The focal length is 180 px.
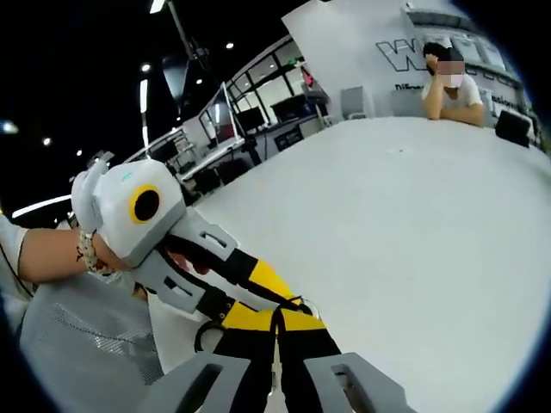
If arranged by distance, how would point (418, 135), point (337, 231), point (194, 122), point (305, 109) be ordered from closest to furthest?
point (337, 231) → point (418, 135) → point (305, 109) → point (194, 122)

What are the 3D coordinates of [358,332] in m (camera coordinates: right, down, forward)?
(0.065, 0.092, 0.116)

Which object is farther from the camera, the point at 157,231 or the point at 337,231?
the point at 337,231

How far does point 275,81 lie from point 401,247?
3.87 m

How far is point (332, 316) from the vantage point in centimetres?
13.7

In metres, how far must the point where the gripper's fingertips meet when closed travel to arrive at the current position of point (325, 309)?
0.05

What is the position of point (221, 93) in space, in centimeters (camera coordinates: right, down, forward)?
(-22.2, -49.8, 57.4)

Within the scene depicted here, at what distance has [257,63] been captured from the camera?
2.77 m

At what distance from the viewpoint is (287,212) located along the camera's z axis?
303mm

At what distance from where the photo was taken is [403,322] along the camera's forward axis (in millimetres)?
104

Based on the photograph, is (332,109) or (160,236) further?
(332,109)

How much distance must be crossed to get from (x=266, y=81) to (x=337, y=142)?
3568 mm

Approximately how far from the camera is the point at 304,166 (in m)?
0.46

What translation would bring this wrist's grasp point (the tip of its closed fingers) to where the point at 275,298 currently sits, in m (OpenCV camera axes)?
(-0.006, 0.004, 0.014)

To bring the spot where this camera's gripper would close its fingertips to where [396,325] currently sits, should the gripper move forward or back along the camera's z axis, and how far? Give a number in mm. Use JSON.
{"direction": "back", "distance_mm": 20}

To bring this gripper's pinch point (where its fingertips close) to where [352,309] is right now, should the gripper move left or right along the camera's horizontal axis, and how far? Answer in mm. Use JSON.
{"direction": "right", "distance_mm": 61}

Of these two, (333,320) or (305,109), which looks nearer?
(333,320)

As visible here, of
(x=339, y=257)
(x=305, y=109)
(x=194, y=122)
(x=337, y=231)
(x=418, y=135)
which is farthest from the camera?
(x=194, y=122)

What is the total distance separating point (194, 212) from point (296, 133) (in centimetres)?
217.8

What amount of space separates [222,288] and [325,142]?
0.60 meters

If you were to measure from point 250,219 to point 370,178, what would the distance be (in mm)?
234

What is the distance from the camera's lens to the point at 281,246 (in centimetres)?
23.7

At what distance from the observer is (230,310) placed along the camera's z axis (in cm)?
11.7

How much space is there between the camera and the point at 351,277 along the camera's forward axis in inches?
6.39

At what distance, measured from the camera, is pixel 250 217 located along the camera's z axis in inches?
13.12

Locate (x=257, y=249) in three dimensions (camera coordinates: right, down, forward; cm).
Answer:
(-2.7, 4.3, 24.9)

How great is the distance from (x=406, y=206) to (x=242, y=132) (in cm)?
59.6
